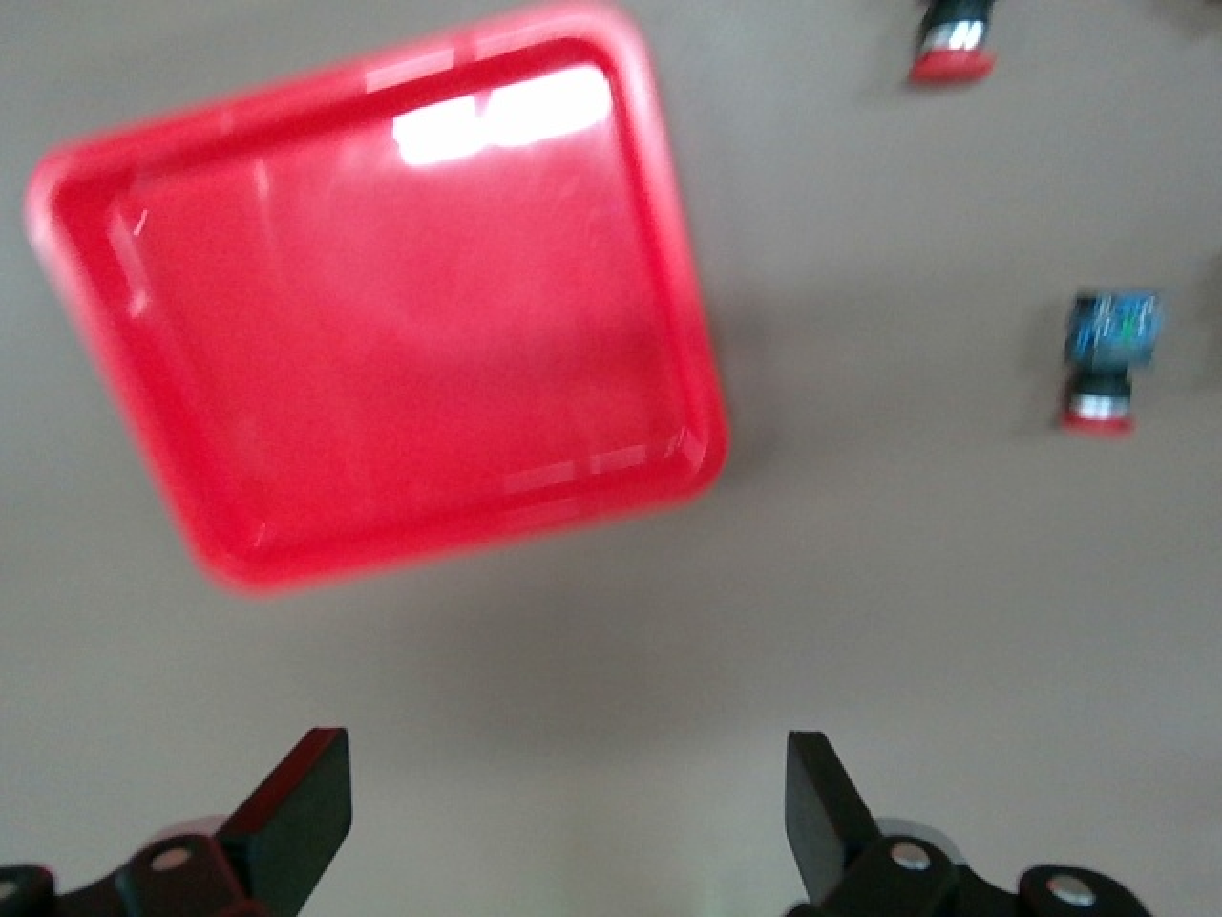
width (the red tray at (379, 295)) = 330 millimeters.
